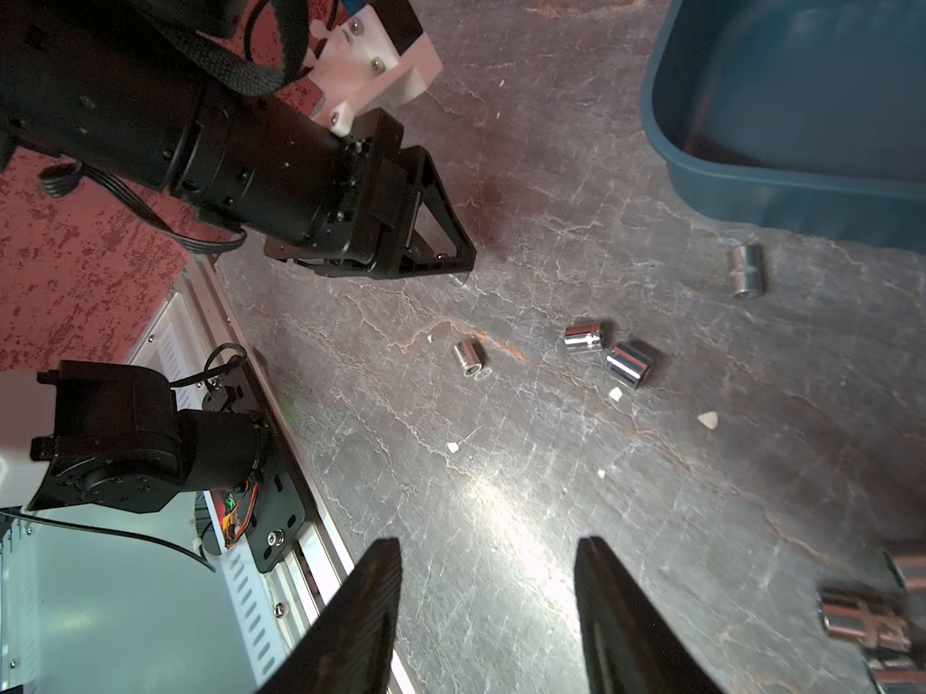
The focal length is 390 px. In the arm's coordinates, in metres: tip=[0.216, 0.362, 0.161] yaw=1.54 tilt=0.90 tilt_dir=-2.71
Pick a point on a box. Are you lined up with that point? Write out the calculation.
Box: pixel (859, 197)
Spot straight below the gripper: (612, 513)
Error right in the image ≈ 0.116 m
Error up in the image ≈ 0.114 m
Image right, in the arm's axes = (cos(yaw), sin(yaw)) = (cos(1.54), sin(1.54)) = (0.031, 1.000)
Image up, in the arm's axes = (-sin(yaw), cos(yaw)) = (-1.000, 0.031)
Move = error right * image right + error up * image up = 0.116 * (0.031, 1.000) + 0.114 * (-1.000, 0.031) = (-0.110, 0.120) m
New position = tip + move = (0.216, 0.362) + (-0.110, 0.120) = (0.106, 0.482) m
Distance to move = sqrt((-0.110)^2 + 0.120^2) = 0.163 m
Lined up (within 0.02 m)? 0.163 >= 0.02, so no
